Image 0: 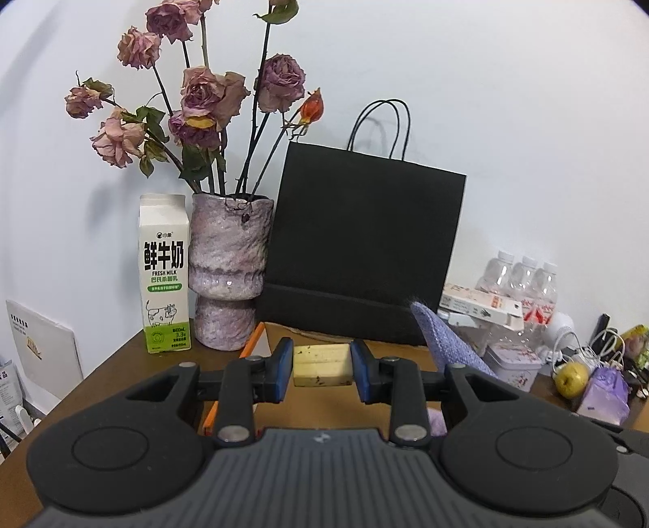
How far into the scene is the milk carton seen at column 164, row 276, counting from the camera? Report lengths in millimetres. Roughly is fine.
about 378 millimeters
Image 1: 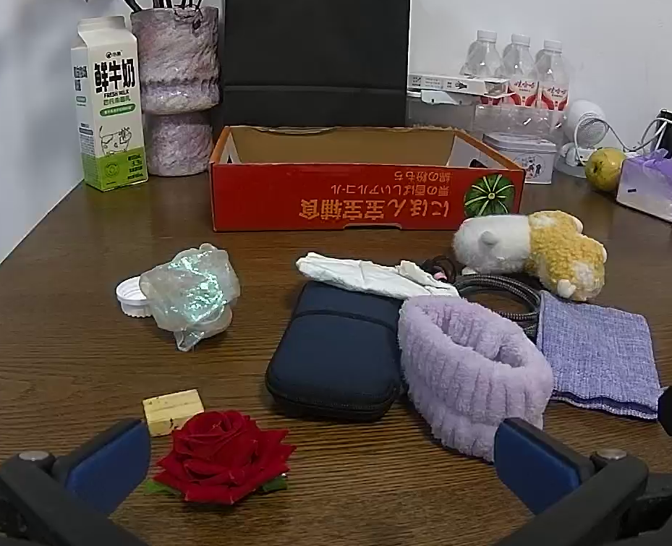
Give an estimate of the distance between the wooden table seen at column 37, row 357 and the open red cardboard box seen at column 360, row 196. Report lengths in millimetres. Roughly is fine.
about 332 millimeters
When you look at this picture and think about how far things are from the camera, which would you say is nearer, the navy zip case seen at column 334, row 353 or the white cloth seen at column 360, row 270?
the navy zip case
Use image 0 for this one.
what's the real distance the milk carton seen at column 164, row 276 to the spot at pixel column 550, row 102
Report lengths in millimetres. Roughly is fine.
about 770 millimeters
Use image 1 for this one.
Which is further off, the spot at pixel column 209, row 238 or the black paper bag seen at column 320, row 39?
the black paper bag seen at column 320, row 39
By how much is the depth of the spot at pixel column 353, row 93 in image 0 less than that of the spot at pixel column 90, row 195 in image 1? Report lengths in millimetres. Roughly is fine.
202 millimeters
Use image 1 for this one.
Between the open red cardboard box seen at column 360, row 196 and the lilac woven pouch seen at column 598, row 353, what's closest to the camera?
the lilac woven pouch
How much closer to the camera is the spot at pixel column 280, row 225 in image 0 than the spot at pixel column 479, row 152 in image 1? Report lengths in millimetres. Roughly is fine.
257 millimeters
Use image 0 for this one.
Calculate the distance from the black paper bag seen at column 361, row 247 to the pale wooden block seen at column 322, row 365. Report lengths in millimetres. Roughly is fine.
about 283 millimeters
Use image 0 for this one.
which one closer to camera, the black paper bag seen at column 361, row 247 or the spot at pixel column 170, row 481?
the spot at pixel column 170, row 481
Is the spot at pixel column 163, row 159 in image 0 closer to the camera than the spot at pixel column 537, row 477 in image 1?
no
